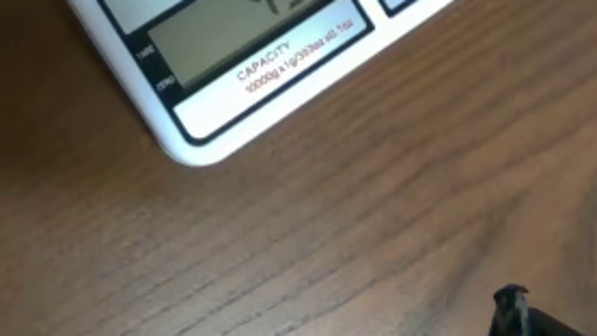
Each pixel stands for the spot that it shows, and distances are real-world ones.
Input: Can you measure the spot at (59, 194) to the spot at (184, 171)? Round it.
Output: My estimate is 4 cm.
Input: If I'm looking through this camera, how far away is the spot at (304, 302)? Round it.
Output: 22 cm, roughly.
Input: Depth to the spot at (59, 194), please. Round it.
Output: It's roughly 20 cm from the lens.
